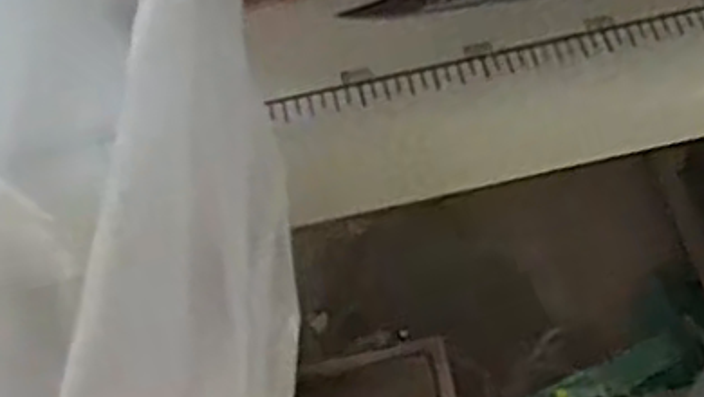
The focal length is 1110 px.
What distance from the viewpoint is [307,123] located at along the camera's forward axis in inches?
17.44

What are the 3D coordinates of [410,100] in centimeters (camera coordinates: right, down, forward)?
(2.4, -3.9, 44.6)

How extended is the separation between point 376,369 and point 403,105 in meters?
0.604

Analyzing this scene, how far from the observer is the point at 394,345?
3.351 feet

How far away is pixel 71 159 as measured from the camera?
1.398 feet

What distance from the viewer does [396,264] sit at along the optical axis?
1212 mm

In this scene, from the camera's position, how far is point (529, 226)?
120.4 cm

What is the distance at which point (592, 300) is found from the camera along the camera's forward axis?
1.193 meters

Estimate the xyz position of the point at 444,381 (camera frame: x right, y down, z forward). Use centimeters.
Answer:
(8.7, 17.0, 102.5)

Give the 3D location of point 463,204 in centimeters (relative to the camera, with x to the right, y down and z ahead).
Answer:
(12.2, 0.7, 121.1)

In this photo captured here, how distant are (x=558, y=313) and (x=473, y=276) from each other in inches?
3.95

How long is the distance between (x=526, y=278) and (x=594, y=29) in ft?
2.522

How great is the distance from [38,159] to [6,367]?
0.078 m

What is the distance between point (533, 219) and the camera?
120.3 cm

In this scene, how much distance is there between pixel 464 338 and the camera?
1.204m

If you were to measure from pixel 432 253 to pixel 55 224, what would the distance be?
81.6cm

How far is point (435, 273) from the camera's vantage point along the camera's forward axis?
121.2 centimetres
